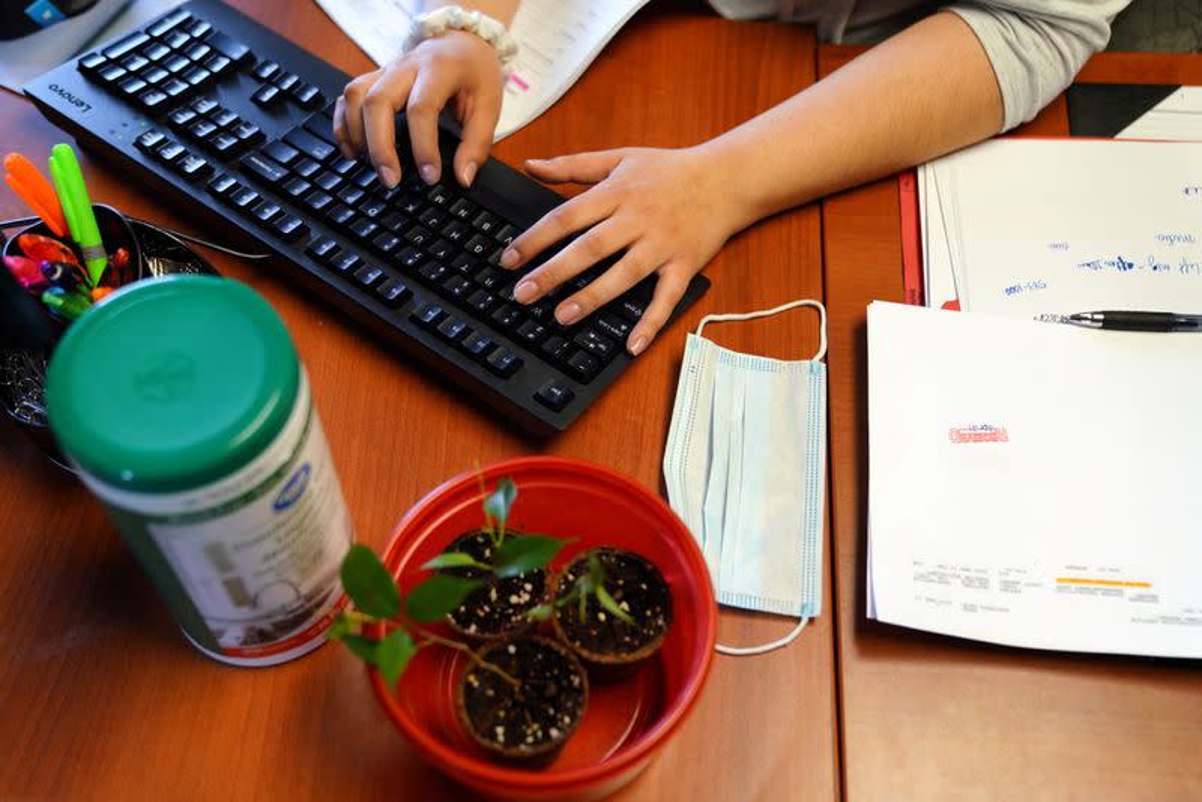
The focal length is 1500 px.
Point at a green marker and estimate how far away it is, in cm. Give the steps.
Position in the image: (78, 209)
Endpoints: (57, 144), (99, 281)
Size in the image = sqrt((99 - 57)^2 + (281 - 144)^2) = 143 px
Physical size ≈ 8.3 cm
Depth = focal length * physical size / size in the image = 1500 * 8.3 / 143 = 87.1 cm
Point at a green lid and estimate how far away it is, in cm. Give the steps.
Position in the image: (170, 382)
Endpoints: (50, 424), (290, 343)
Size in the image = sqrt((290 - 50)^2 + (424 - 343)^2) = 253 px
Physical size ≈ 11.3 cm
Depth = focal length * physical size / size in the image = 1500 * 11.3 / 253 = 67.0 cm
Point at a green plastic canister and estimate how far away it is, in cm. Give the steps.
Position in the image: (206, 460)
Endpoints: (128, 289), (299, 655)
Size in the image = sqrt((299 - 128)^2 + (655 - 289)^2) = 404 px
Physical size ≈ 18.4 cm
Depth = focal length * physical size / size in the image = 1500 * 18.4 / 404 = 68.3 cm
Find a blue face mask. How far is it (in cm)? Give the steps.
Position in the image: (752, 472)
Endpoints: (733, 316), (773, 646)
Size in the image = sqrt((773 - 733)^2 + (646 - 316)^2) = 332 px
Physical size ≈ 20.2 cm
Depth = focal length * physical size / size in the image = 1500 * 20.2 / 332 = 91.3 cm
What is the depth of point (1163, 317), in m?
0.962
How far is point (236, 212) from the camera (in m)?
0.982
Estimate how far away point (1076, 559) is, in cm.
86.9
